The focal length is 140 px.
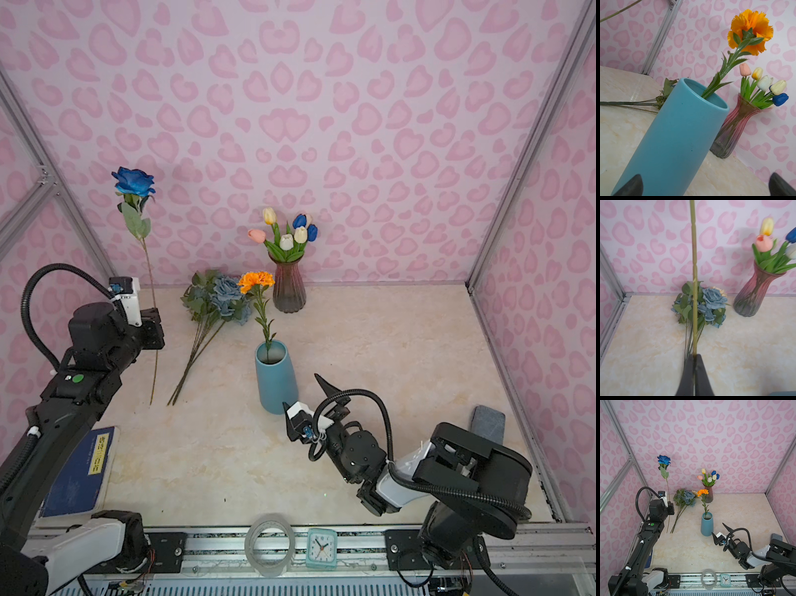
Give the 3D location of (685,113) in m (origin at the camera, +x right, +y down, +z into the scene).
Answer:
(-0.012, 0.016, 0.143)

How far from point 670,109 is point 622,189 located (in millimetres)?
83

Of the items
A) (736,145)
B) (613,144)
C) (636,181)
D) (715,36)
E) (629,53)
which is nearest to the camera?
(636,181)

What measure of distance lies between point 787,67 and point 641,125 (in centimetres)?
55.6

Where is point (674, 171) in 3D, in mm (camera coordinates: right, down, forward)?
(-27, 79, 155)

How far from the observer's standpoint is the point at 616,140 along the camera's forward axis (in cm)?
31.3

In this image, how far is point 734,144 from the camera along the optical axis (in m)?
0.470

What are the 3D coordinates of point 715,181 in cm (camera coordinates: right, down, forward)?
(4.9, 21.9, 36.8)

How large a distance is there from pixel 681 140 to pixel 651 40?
0.747 meters

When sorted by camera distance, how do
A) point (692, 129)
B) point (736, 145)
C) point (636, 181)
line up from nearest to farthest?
point (636, 181)
point (692, 129)
point (736, 145)

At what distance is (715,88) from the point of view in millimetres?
194

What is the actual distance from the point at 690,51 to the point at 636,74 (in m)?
0.292

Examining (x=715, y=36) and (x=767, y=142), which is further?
(x=715, y=36)

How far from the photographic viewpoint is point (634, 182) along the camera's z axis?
0.084 metres

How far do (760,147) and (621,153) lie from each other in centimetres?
49.9

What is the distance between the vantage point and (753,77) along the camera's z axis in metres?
0.479

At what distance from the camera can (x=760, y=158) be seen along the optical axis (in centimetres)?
54.1

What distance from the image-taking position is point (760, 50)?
24.8 cm

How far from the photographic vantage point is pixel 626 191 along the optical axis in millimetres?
77

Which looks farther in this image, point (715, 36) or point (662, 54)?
point (662, 54)

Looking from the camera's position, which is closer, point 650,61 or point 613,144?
point 613,144

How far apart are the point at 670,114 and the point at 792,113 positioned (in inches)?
20.70

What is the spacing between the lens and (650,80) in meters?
0.722
